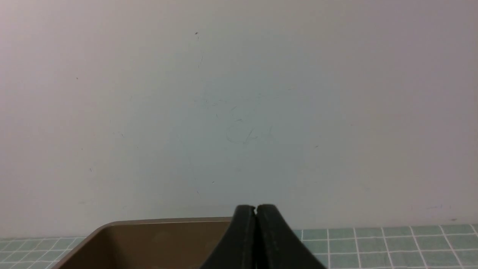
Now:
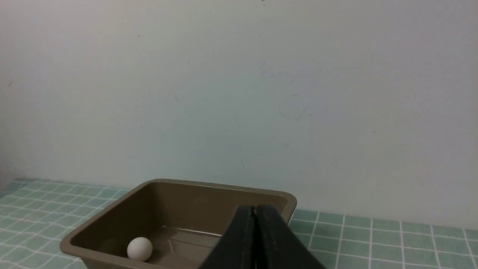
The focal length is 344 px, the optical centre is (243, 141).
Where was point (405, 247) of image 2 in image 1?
[360, 253]
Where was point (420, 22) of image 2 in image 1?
[341, 45]
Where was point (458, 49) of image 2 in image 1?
[377, 65]
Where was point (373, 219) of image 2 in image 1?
[329, 229]
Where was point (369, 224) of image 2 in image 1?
[326, 235]
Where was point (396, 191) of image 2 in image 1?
[345, 200]
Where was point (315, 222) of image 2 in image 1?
hidden
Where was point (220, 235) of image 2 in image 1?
out of view
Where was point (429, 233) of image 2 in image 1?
[380, 235]
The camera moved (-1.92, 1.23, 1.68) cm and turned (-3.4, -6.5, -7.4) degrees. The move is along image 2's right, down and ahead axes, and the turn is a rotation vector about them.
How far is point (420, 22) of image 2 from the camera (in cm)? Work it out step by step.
Match in image 1: (341, 45)
Lens distortion: small
Without the rotation = (341, 45) rotated by (3.4, 6.5, 7.4) degrees = (401, 35)
Parallax in x = 401 - 420 = -19 px
Pixels from centre = 401 - 243 = 158 px
Depth = (focal length * move right - pixels from centre * move ahead) / parallax = (344 * (-1.92) - 158 * 1.68) / (-19) = (-660.48 - 265.44) / (-19) = -925.92 / (-19) = 48.7 cm
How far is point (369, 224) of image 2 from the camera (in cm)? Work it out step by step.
Match in image 1: (326, 235)
Lens distortion: small
Without the rotation = (326, 235) rotated by (3.4, 6.5, 7.4) degrees = (355, 229)
Parallax in x = 355 - 369 = -14 px
Pixels from centre = 355 - 243 = 112 px
Depth = (focal length * move right - pixels from centre * move ahead) / parallax = (344 * (-1.92) - 112 * 1.68) / (-14) = (-660.48 - 188.16) / (-14) = -848.64 / (-14) = 60.6 cm
